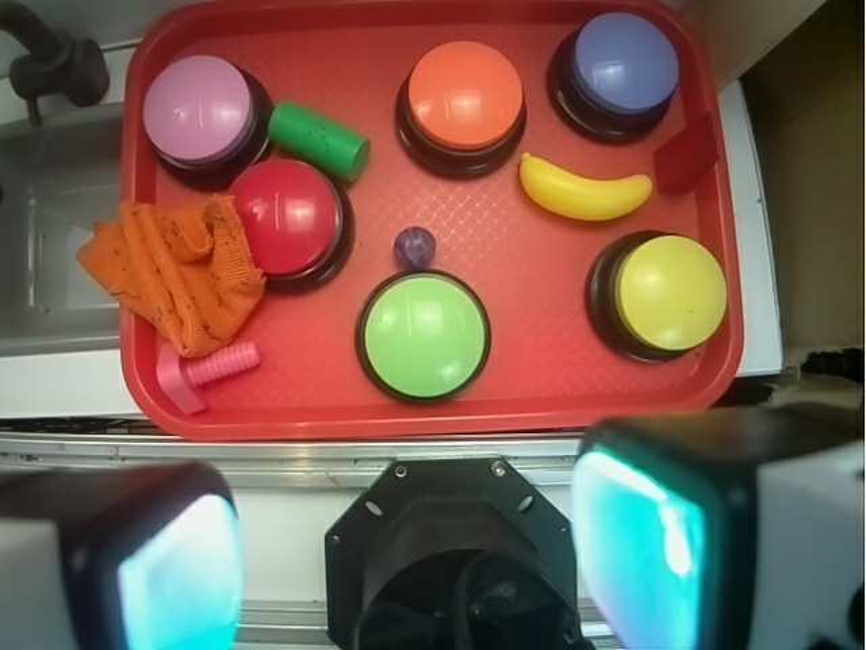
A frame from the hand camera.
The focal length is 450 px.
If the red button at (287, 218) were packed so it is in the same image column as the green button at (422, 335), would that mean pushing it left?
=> No.
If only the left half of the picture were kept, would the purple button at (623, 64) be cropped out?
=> Yes.
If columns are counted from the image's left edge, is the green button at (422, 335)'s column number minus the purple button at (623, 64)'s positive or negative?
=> Negative.
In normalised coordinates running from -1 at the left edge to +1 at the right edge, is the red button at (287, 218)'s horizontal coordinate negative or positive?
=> Negative.
